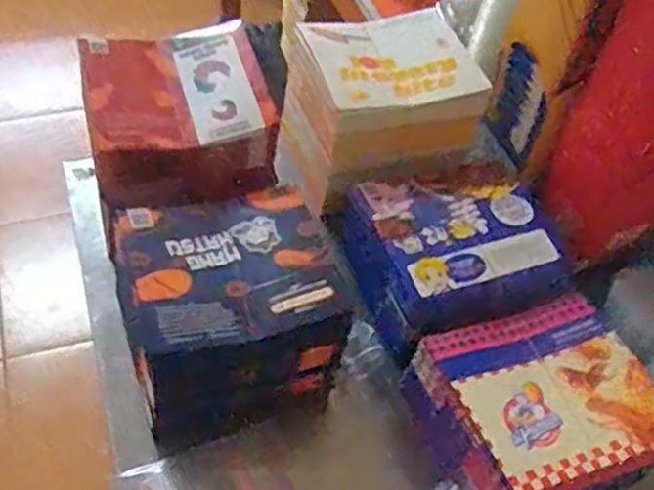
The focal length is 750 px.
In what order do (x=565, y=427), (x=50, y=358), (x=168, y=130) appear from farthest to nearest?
(x=50, y=358) > (x=168, y=130) > (x=565, y=427)

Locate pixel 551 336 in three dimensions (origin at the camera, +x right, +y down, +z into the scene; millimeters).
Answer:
(205, 83, 691)

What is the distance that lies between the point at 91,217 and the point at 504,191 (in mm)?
453

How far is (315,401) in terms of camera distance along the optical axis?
2.205 ft

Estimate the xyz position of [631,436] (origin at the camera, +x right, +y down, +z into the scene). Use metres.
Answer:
(0.250, 0.158, 0.623)

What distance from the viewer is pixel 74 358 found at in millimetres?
1669

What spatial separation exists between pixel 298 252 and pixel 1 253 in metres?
1.335

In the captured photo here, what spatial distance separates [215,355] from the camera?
0.631 meters

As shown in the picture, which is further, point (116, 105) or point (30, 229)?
point (30, 229)

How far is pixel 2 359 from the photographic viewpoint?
162.7 centimetres

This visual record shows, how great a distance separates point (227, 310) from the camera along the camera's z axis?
25.03 inches

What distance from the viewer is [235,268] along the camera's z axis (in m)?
0.659

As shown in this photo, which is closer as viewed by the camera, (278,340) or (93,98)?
(278,340)

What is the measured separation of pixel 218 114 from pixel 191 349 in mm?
238

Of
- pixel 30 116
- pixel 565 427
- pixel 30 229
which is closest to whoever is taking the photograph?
pixel 565 427

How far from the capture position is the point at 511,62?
2.664ft

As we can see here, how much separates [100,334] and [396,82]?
15.89 inches

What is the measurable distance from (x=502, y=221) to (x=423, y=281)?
0.114m

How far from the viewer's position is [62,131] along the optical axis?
6.901 ft

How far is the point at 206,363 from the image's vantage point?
63.4 cm

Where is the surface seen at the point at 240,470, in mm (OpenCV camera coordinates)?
(-75, 197, 655)

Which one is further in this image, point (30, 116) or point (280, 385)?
point (30, 116)

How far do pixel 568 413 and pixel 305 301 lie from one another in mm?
241
